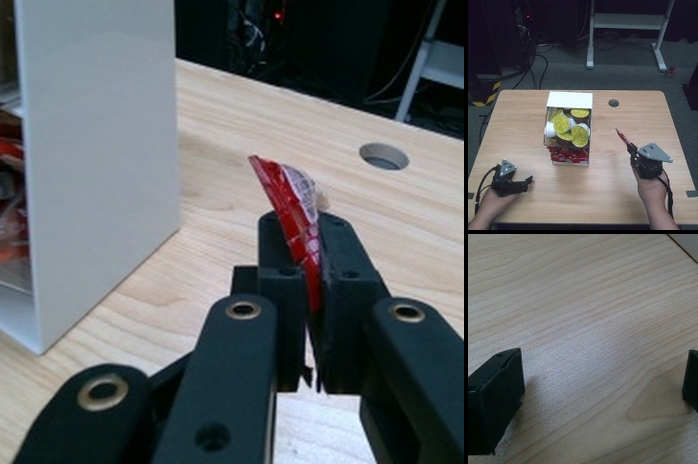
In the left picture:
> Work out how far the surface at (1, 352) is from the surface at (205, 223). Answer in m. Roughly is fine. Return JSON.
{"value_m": 0.15}
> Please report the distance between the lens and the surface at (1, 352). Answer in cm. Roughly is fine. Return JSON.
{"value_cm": 23}
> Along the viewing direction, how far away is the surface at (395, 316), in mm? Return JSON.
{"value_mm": 70}
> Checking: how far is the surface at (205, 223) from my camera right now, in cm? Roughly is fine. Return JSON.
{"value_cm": 32}
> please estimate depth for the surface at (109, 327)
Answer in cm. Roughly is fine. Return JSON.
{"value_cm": 25}
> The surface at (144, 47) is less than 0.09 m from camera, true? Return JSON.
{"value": false}
